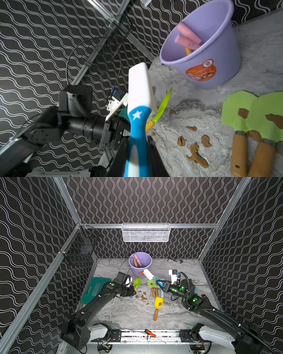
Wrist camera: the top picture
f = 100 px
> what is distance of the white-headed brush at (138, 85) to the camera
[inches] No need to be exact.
5 in.
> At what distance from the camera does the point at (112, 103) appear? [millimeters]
279 mm.
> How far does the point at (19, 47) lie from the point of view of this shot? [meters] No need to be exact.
0.49 m.
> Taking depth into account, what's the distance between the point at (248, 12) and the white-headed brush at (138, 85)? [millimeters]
540 mm.
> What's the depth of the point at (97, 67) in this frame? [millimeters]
677 mm.
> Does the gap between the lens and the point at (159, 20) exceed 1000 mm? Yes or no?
No.
